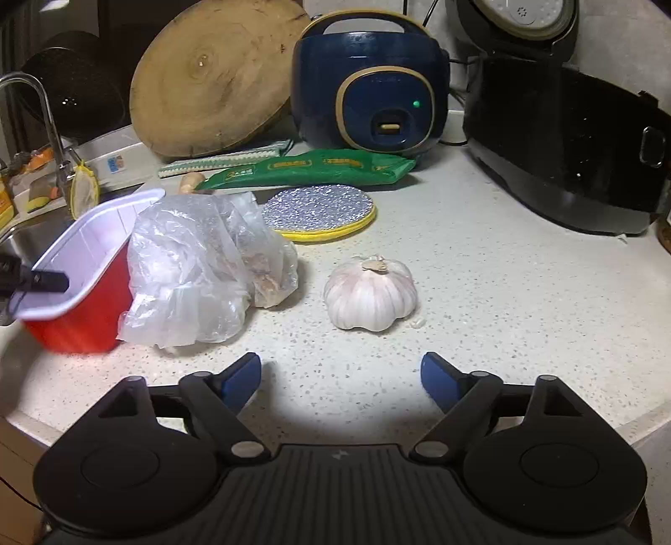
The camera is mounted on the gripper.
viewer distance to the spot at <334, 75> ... 0.291m
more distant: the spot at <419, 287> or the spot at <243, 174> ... The spot at <243, 174>
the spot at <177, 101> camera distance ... 0.443m
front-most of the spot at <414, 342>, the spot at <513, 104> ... The spot at <414, 342>
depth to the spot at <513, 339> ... 0.167m
